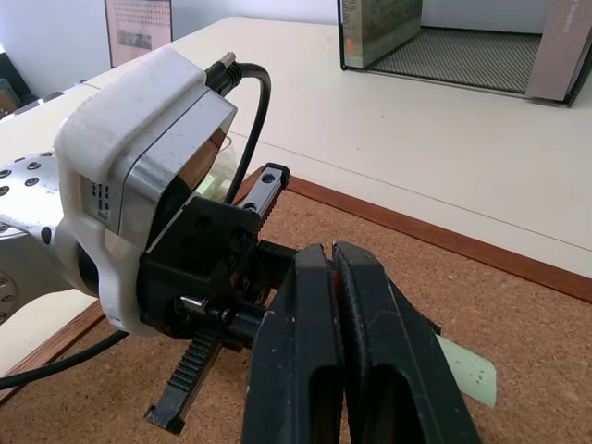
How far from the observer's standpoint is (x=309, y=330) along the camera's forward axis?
0.062 meters

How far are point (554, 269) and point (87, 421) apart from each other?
0.971 feet

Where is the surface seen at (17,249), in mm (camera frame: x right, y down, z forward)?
(-113, 11, 148)

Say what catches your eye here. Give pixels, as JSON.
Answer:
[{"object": "mint paper", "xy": [468, 375]}]

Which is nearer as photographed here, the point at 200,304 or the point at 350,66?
the point at 200,304

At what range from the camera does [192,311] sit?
130 millimetres

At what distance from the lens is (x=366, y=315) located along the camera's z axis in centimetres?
6.5

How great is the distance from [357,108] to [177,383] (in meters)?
0.400

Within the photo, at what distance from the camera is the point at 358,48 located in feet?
1.665

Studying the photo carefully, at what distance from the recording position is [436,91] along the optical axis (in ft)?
1.473

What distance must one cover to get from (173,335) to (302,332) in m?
0.094

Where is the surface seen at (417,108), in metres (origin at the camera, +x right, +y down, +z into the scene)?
(0.149, -0.134, 0.427)

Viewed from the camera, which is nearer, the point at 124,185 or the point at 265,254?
the point at 124,185

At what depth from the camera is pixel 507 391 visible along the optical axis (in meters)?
0.183

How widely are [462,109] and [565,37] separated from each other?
108 millimetres

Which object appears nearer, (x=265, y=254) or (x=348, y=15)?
(x=265, y=254)

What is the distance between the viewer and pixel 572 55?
1.170 feet

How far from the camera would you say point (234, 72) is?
130 millimetres
